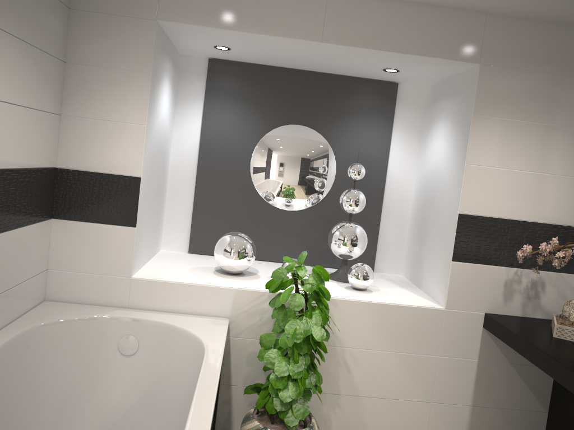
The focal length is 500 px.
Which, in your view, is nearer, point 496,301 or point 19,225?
point 19,225

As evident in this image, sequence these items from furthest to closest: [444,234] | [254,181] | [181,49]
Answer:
[254,181] → [181,49] → [444,234]

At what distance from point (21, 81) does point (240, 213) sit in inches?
68.1

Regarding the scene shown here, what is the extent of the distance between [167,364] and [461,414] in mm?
1726

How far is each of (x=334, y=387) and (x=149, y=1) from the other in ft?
7.76

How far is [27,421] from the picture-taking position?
7.50 feet

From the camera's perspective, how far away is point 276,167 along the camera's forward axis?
138 inches

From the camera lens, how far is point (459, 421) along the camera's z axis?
9.57ft

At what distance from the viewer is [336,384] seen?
2.85 m

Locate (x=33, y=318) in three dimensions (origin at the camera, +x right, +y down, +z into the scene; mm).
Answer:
(-1238, 585, 2425)

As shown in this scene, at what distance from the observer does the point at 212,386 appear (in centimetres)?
193

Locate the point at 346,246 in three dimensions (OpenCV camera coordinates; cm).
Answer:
(38, 30, 319)

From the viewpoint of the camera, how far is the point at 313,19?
2691 millimetres

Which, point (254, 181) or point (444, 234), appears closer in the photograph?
point (444, 234)

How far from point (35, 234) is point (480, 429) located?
271 centimetres

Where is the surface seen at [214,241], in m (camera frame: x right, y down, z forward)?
(-0.52, 0.30, 3.57)

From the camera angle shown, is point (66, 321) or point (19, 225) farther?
point (66, 321)

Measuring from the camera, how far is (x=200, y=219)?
355cm

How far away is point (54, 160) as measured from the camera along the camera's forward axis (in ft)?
8.62

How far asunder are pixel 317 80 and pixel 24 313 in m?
2.33

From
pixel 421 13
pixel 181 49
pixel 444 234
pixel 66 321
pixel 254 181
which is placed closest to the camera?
pixel 66 321

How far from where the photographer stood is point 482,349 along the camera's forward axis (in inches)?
114

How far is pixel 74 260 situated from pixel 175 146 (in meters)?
1.14
